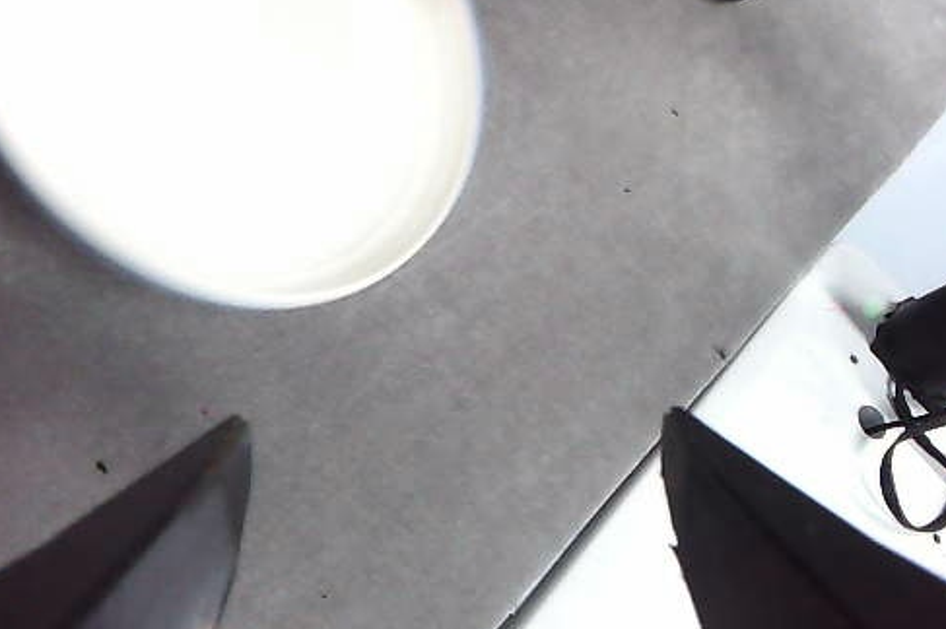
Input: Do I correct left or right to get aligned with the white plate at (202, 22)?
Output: left
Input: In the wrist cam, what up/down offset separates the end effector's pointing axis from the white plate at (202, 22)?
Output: up: 1.0 in
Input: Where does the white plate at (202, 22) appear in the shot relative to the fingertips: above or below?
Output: above
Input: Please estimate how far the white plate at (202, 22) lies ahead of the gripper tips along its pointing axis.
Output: 9.4 in
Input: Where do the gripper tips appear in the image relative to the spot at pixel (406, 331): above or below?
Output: below
